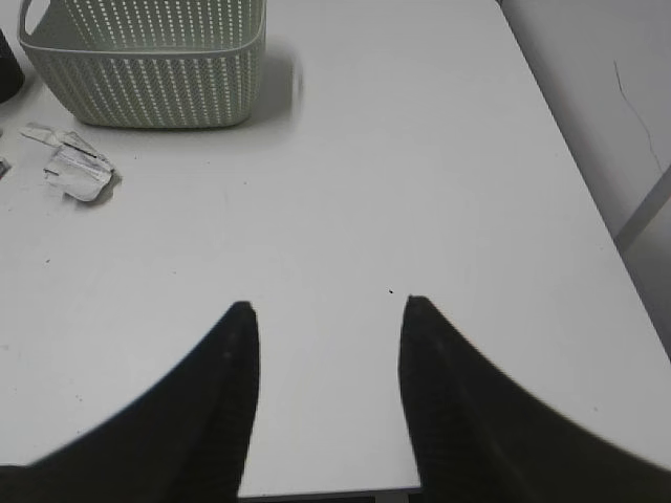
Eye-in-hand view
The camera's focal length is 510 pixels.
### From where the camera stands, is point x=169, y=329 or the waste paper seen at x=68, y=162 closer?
Point x=169, y=329.

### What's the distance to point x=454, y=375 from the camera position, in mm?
86mm.

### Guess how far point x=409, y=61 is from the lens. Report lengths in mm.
576mm.

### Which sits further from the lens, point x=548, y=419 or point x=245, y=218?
Point x=245, y=218.

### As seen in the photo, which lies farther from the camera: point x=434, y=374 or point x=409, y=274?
Point x=409, y=274.

